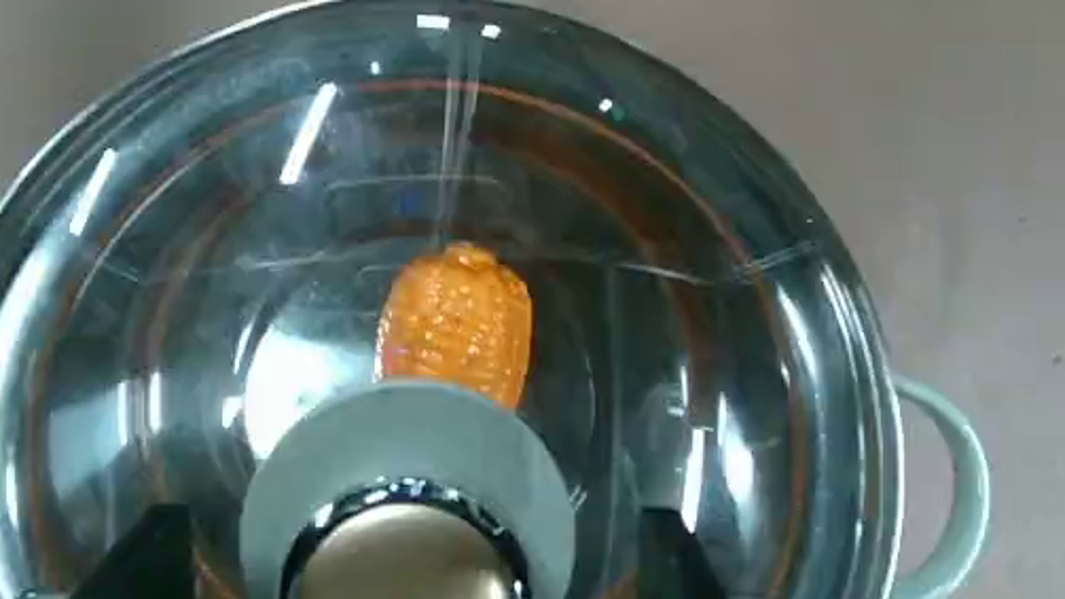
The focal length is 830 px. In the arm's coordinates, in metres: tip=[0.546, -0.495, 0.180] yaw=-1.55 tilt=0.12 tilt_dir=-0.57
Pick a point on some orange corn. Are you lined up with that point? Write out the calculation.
Orange corn: pixel (456, 310)
Where the gripper would land: (419, 525)
Gap right in the image ≈ 0.011 m
Gap up in the image ≈ 0.033 m
Image right, in the arm's axes = (cos(yaw), sin(yaw)) = (cos(-1.55), sin(-1.55)) = (0.021, -1.000)
Image up, in the arm's axes = (-sin(yaw), cos(yaw)) = (1.000, 0.021)
Move = gap right × image right + gap up × image up = 0.011 × (0.021, -1.000) + 0.033 × (1.000, 0.021) = (0.033, -0.010) m
Target = tip + move = (0.546, -0.495) + (0.033, -0.010) = (0.579, -0.505) m
Length of the move = √(0.033² + (-0.010)²) = 0.034 m
Lined up (within 0.02 m)? 0.034 ≥ 0.02, so no
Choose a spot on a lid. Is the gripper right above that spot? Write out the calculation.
Lid: pixel (413, 284)
Where the gripper would land: (419, 525)
Gap right in the image ≈ -0.002 m
Gap up in the image ≈ 0.040 m
Image right, in the arm's axes = (cos(yaw), sin(yaw)) = (cos(-1.55), sin(-1.55)) = (0.021, -1.000)
Image up, in the arm's axes = (-sin(yaw), cos(yaw)) = (1.000, 0.021)
Move = gap right × image right + gap up × image up = -0.002 × (0.021, -1.000) + 0.040 × (1.000, 0.021) = (0.040, 0.003) m
Target = tip + move = (0.546, -0.495) + (0.040, 0.003) = (0.586, -0.492) m
Length of the move = √(0.040² + 0.003²) = 0.040 m
Lined up (within 0.02 m)? 0.040 ≥ 0.02, so no
